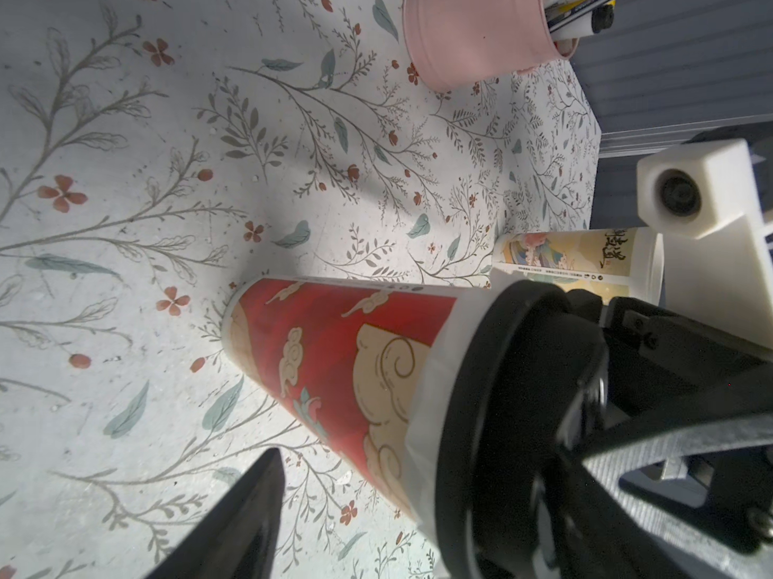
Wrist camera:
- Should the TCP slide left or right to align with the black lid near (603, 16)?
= right
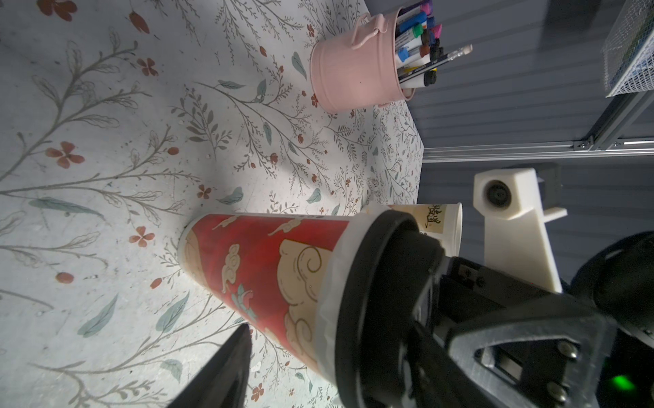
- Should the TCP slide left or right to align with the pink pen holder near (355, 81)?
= right
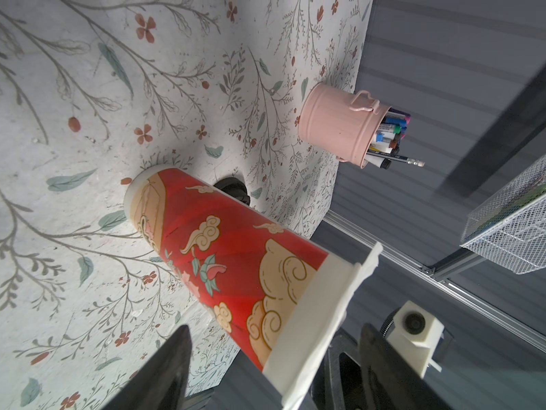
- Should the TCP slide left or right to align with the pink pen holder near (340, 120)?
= right
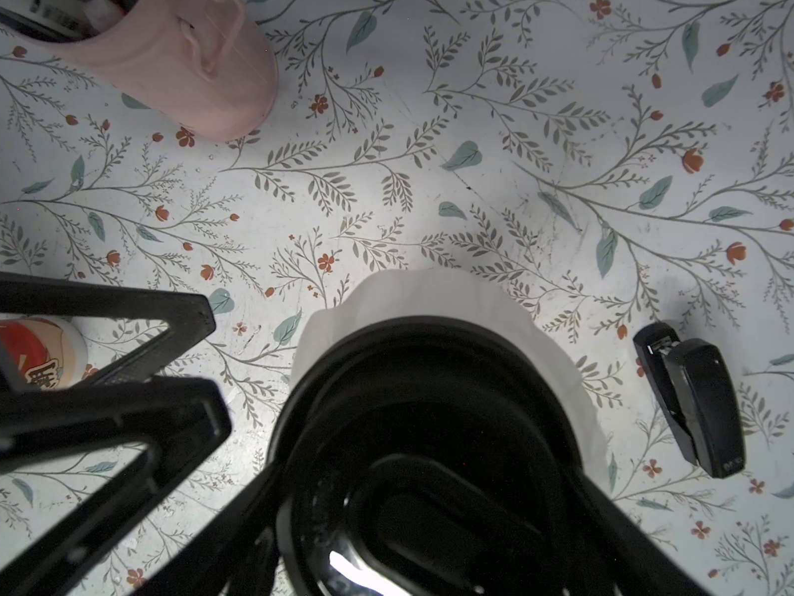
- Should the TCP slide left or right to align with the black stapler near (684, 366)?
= right
